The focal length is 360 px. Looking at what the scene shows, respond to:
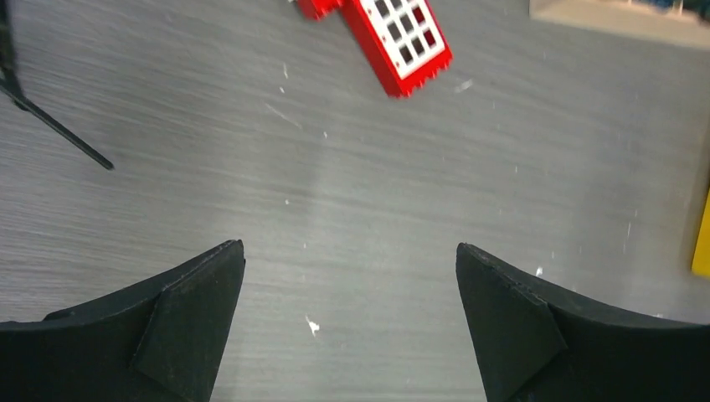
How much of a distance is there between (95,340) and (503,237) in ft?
1.365

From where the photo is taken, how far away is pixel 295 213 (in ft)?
1.124

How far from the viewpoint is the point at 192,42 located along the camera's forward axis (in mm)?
300

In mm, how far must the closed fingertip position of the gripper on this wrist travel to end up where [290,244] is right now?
205

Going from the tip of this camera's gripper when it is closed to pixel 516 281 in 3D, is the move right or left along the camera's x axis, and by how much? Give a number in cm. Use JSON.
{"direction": "right", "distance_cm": 4.6}

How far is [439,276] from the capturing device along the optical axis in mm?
397

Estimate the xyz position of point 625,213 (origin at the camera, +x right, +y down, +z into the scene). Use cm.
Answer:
(35.7, 1.3, 47.2)

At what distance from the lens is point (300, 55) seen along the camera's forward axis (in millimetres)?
328

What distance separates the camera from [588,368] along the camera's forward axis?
0.065 metres

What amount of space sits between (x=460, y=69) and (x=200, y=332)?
36.0 centimetres

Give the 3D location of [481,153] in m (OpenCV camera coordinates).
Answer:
(0.138, -0.055, 0.396)

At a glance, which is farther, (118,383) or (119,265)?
(119,265)

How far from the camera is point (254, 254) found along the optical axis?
13.19 inches

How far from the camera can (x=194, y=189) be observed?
314mm

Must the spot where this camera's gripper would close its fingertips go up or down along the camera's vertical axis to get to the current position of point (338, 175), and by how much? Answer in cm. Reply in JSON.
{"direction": "up", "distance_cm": 4.5}

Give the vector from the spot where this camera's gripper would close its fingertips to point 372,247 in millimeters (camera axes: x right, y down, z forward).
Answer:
(20, 27, 220)

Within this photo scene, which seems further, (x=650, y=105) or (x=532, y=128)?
(x=650, y=105)

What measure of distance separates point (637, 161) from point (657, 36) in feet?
0.506

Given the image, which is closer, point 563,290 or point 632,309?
point 563,290

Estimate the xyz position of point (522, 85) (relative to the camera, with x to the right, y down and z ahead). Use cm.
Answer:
(18.8, -13.2, 40.3)

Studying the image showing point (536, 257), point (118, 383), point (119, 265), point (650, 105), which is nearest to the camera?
point (118, 383)

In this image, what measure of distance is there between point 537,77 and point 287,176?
0.991 ft

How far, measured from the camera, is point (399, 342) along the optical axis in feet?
1.285

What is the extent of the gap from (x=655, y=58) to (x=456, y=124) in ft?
1.000

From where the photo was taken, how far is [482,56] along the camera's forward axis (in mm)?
384

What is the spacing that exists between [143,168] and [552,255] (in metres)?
0.453

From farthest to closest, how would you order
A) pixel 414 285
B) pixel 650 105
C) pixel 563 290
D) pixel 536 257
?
1. pixel 650 105
2. pixel 536 257
3. pixel 414 285
4. pixel 563 290
